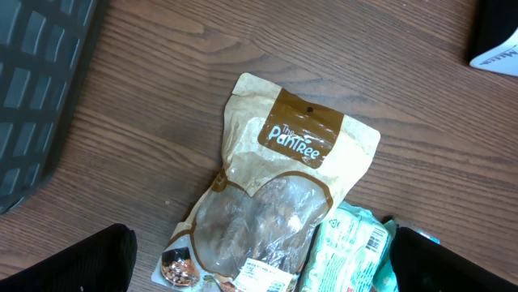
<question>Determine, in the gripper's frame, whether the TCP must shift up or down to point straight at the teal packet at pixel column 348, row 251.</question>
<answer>down</answer>
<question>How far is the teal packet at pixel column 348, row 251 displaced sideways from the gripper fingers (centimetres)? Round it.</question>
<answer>9 to the right</answer>
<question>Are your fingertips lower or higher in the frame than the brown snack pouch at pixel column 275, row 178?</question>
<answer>Lower</answer>
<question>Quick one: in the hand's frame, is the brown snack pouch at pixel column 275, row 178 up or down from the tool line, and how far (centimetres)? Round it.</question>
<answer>6 down</answer>
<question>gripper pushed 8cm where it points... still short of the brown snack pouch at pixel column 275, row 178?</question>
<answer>Yes</answer>
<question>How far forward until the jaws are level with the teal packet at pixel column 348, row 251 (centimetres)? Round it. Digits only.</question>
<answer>12</answer>
